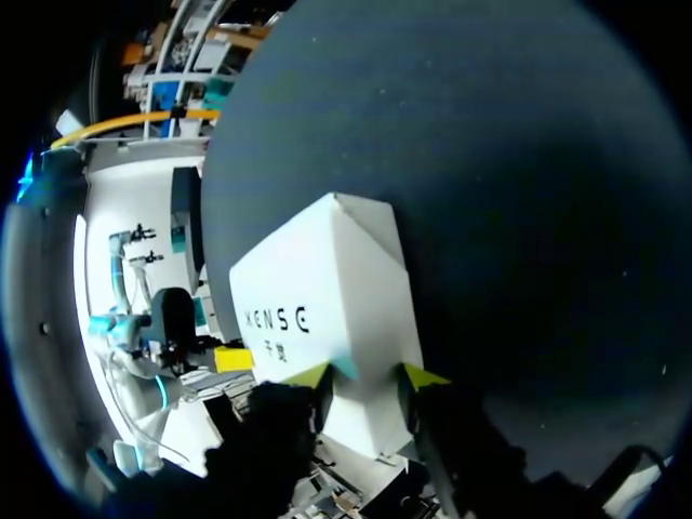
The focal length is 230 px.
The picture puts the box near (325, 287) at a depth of 10.2 cm.
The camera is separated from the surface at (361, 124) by 12.5 cm.
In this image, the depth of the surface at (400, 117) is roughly 10.5 cm.
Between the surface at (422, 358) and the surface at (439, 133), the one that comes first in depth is the surface at (439, 133).
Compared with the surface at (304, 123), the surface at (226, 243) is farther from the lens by 22.1 cm.
